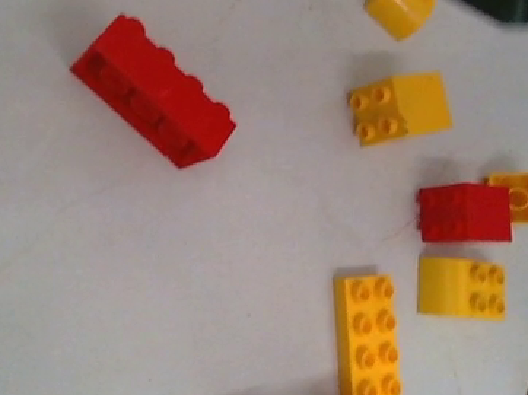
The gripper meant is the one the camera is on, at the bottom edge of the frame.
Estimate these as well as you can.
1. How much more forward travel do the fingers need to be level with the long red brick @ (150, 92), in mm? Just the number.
140
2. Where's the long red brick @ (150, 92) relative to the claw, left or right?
left
